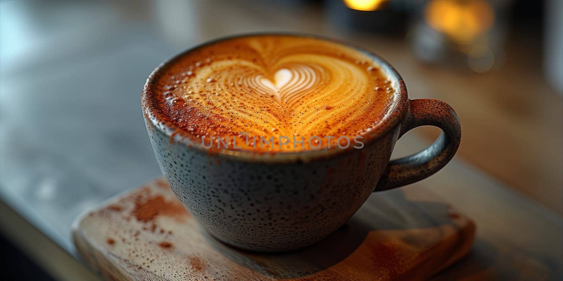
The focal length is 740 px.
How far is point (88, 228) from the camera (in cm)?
32.0
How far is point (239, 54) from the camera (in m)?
0.32
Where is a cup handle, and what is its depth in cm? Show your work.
Pixel: (431, 152)
Edge pixels: (391, 188), (448, 105)
Size in pixels = sqrt((448 - 391)^2 + (188 - 105)^2) = 101 px
Actual size: about 4.0 cm
Distance from the camera = focal length * actual size / size in pixels = 740 * 4.0 / 101 = 29.3 cm
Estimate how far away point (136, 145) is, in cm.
42.0
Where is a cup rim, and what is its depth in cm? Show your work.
Pixel: (276, 158)
Edge pixels: (143, 113), (407, 106)
Size in pixels = sqrt((407 - 143)^2 + (113 - 106)^2) = 264 px
Actual size: about 9.4 cm
Distance from the camera = focal length * actual size / size in pixels = 740 * 9.4 / 264 = 26.3 cm
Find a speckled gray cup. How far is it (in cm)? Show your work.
Pixel: (298, 176)
Edge pixels: (174, 190), (455, 149)
Size in pixels = sqrt((455 - 174)^2 + (190 - 149)^2) = 284 px
Actual size: about 10.2 cm
Distance from the camera = focal length * actual size / size in pixels = 740 * 10.2 / 284 = 26.6 cm
